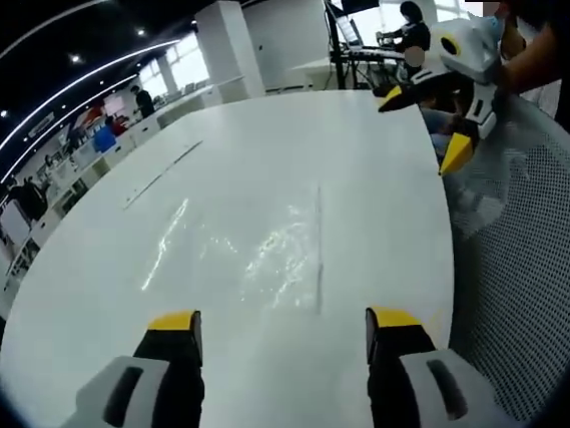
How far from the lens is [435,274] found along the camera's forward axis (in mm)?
161

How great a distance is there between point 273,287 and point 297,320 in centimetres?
4.2

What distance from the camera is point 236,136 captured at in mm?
529

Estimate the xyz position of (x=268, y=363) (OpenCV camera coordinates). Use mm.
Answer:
(-13, 124, 144)

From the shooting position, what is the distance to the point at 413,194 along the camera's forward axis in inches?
9.45

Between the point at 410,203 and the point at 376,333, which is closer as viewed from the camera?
the point at 376,333

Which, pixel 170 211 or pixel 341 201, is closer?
pixel 341 201

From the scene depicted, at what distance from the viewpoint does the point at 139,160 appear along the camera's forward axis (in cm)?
68.3

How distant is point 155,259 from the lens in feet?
0.858

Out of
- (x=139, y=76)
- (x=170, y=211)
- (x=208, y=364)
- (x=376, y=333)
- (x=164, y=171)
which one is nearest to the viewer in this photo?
(x=376, y=333)

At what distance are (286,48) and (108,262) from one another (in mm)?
5117

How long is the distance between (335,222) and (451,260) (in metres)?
0.141

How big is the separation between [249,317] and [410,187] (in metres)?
0.252

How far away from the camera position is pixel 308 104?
2.027 feet

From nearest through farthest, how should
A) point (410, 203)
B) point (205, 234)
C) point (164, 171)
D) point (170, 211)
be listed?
point (410, 203) < point (205, 234) < point (170, 211) < point (164, 171)

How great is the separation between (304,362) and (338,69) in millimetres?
1035

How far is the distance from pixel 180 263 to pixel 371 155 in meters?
0.331

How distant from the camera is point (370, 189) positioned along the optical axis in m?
0.266

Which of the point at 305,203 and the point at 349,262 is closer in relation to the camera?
the point at 349,262

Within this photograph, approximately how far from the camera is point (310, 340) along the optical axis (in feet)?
0.501

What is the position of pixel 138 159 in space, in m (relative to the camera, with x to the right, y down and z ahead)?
(-0.605, -0.225, 0.704)

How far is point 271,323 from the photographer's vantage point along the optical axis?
0.561ft

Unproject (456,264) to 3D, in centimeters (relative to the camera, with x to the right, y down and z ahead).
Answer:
(18.3, 5.3, 16.6)
